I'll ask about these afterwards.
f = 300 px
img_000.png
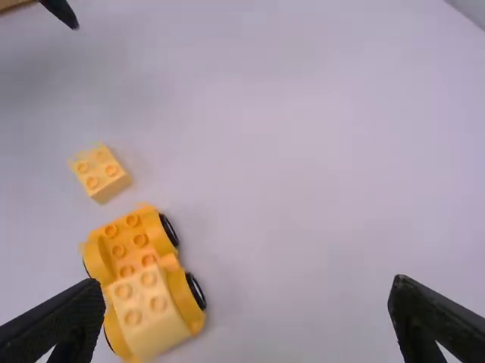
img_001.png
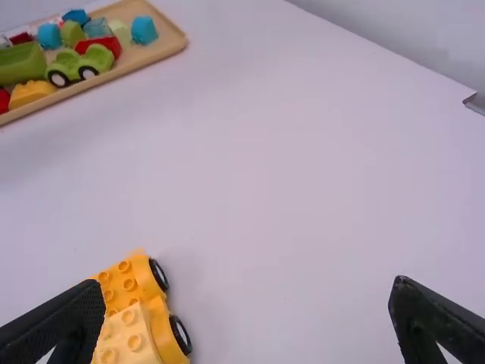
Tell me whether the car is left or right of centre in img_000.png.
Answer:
left
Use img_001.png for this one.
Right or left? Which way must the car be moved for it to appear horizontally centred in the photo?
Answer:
right
